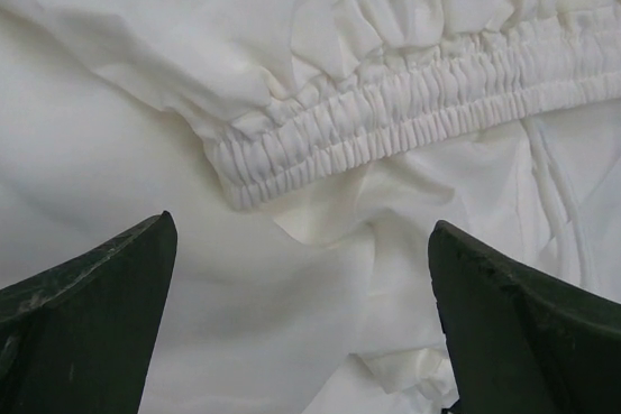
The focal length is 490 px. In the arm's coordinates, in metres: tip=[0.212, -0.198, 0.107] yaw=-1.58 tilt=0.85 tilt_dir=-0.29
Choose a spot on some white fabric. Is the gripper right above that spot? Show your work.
White fabric: pixel (280, 65)
Spot straight below the gripper: (271, 208)
Error right in the picture ≈ -0.004 m
Error up in the picture ≈ 0.049 m
Picture right, in the arm's axes = (cos(yaw), sin(yaw)) = (cos(-1.58), sin(-1.58)) = (-0.009, -1.000)
Picture up, in the arm's axes = (-sin(yaw), cos(yaw)) = (1.000, -0.009)
Move = error right × picture right + error up × picture up = -0.004 × (-0.009, -1.000) + 0.049 × (1.000, -0.009) = (0.049, 0.004) m
Target = tip + move = (0.212, -0.198) + (0.049, 0.004) = (0.261, -0.194) m
Distance to move = √(0.049² + 0.004²) = 0.049 m
Lined up (within 0.02 m)? 0.049 ≥ 0.02, so no
